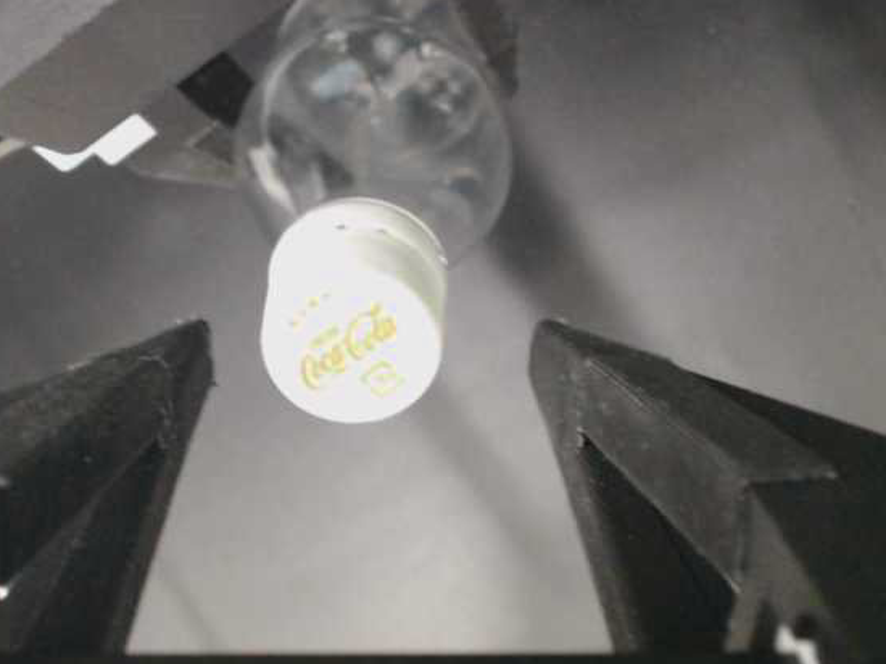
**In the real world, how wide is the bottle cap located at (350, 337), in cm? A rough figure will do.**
Best guess: 3cm.

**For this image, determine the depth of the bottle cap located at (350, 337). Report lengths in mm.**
The depth is 168mm.

